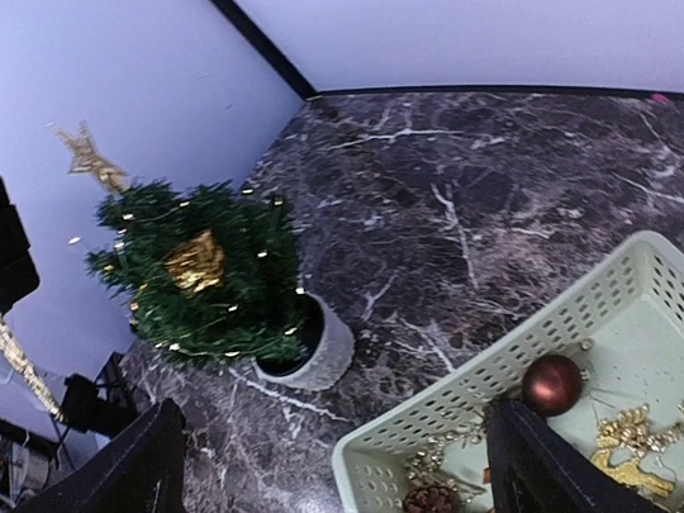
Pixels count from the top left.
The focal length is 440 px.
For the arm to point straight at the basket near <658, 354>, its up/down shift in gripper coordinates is 128 mm down.
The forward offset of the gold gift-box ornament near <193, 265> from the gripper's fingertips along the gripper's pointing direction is 190 mm.
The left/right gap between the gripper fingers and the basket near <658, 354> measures 253 mm to the right.
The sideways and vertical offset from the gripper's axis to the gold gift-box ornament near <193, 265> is 103 mm to the left and 77 mm down.
